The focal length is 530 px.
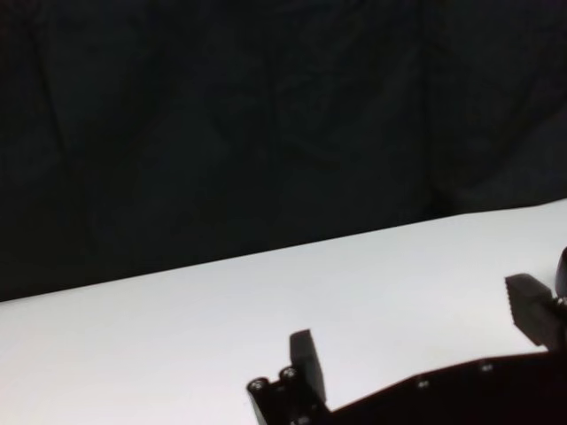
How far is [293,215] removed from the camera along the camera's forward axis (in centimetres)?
57.8

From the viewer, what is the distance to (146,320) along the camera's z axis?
464mm

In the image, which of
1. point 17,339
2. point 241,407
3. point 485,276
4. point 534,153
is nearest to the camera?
point 241,407

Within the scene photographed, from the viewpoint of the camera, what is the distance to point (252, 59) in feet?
1.662

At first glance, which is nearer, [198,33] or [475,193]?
[198,33]

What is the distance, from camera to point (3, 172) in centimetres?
50.9

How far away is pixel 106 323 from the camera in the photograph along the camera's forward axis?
1.552 ft

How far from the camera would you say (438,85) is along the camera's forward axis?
56.6cm

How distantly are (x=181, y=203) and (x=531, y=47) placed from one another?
0.390 metres

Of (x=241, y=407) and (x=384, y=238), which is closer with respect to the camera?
(x=241, y=407)

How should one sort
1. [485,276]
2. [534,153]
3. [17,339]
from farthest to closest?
1. [534,153]
2. [17,339]
3. [485,276]

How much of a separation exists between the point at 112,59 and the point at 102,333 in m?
0.245

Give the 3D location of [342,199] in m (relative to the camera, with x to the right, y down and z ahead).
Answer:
(0.058, -0.025, 0.582)

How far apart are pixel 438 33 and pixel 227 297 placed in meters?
0.340

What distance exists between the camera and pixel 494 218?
576 millimetres

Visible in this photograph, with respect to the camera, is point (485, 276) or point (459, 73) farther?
point (459, 73)

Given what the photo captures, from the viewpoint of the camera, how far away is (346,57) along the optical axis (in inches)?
20.76

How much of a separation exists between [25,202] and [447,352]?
41.4 cm

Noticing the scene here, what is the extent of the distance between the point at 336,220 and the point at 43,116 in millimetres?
309

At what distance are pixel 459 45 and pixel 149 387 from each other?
1.434ft

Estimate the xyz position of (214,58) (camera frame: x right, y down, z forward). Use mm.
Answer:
(-70, -154, 503)

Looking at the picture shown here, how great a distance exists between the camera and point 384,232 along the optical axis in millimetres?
593

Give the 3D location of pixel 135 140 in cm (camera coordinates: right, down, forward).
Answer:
(-15.1, -8.0, 52.1)
